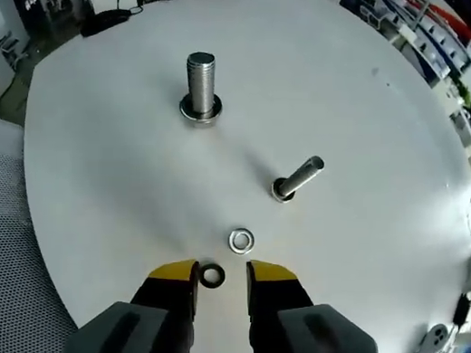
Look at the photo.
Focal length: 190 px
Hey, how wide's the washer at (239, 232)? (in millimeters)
roughly 18mm
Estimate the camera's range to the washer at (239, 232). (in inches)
roughly 5.3in
